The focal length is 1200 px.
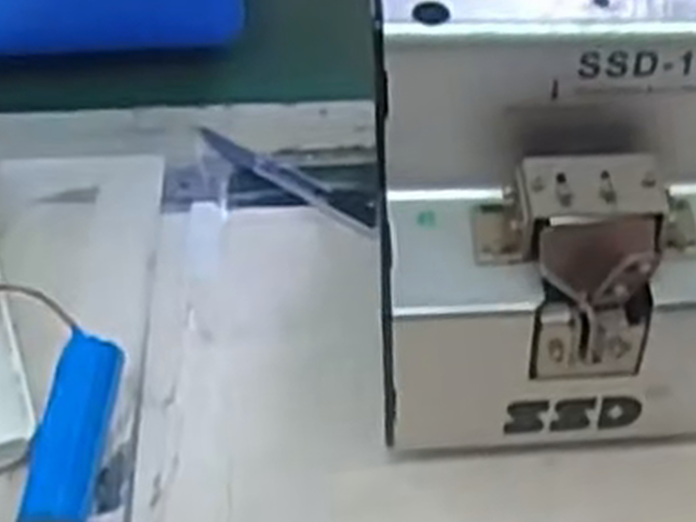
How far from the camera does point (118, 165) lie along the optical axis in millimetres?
540

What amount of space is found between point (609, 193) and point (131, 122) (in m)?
0.258

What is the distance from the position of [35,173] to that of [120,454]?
15.1 cm

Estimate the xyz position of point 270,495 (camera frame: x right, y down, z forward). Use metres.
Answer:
(-0.025, 0.080, 0.424)

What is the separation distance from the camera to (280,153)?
546 mm

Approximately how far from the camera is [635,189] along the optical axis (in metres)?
0.373

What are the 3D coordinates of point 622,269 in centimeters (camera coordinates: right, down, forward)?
(8.7, 0.3, 37.5)

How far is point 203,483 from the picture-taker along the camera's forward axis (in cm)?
43.1

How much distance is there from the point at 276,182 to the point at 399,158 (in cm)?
14.1

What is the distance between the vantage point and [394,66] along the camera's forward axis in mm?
373

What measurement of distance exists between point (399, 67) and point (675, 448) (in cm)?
17.2

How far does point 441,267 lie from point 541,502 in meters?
0.097

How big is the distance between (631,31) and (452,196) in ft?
0.271

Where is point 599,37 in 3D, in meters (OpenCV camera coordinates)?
(0.078, -0.070, 0.365)

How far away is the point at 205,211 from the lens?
0.522 m

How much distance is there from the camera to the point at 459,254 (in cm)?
38.8

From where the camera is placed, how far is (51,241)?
511mm

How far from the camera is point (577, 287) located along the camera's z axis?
0.381 m
